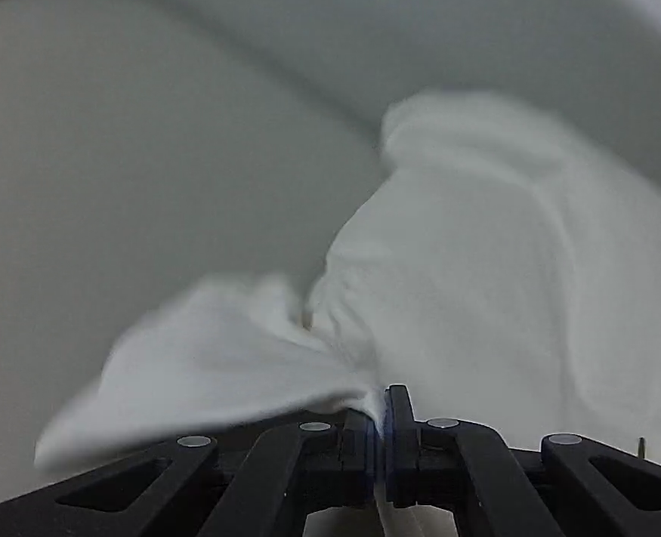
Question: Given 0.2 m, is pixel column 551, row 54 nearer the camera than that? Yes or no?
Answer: no

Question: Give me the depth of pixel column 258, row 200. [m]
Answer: 0.398 m

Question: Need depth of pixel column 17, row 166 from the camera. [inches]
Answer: 12.7 in

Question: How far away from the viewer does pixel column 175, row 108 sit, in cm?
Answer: 42.7 cm

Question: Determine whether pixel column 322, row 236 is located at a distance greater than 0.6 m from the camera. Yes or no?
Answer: no

